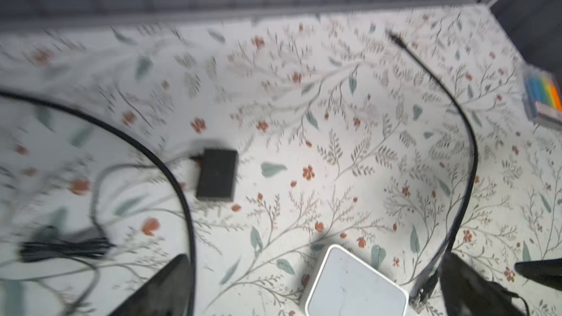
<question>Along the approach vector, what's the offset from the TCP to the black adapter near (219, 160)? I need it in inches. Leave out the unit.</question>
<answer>6</answer>
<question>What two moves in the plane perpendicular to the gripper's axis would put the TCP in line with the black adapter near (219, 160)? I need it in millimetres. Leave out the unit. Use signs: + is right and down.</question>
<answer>[-97, 62]</answer>
